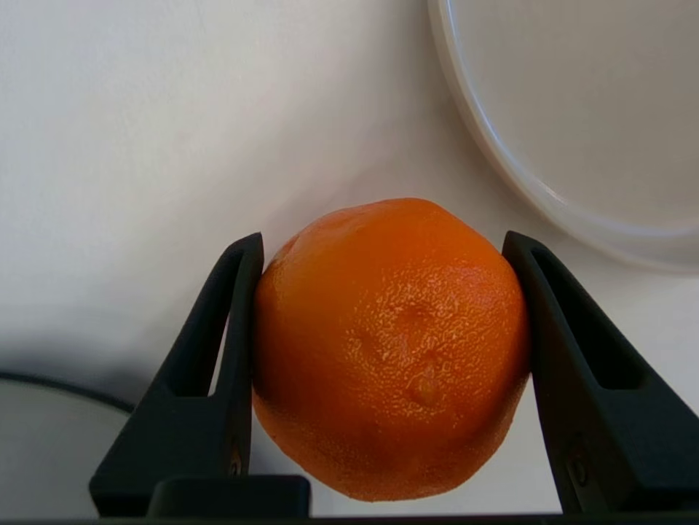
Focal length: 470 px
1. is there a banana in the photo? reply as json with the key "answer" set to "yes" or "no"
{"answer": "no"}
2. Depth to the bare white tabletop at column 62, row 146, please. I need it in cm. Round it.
about 15 cm
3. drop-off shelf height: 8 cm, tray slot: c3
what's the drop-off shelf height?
8 cm
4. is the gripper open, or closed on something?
closed on something
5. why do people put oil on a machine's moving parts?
it cuts down friction so the parts move smoothly and wear out more slowly.
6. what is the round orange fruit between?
the two black gripper jaws
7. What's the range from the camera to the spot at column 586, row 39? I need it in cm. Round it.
about 16 cm
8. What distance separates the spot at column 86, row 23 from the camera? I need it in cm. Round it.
about 14 cm
